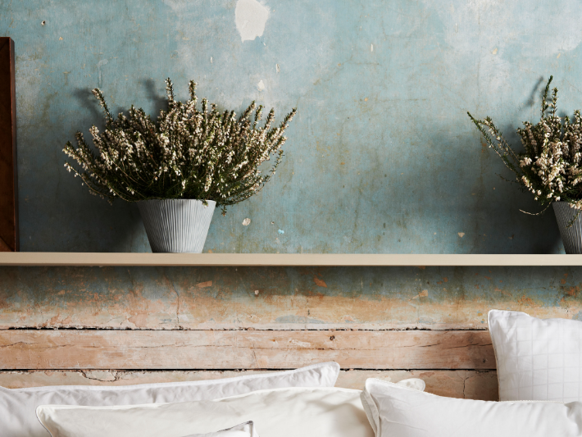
The width across the ceramic pot @ (176, 224) works out to 98mm.
distance from the white pillow @ (8, 407) to the ceramic pot @ (176, 224) is roughly 341mm
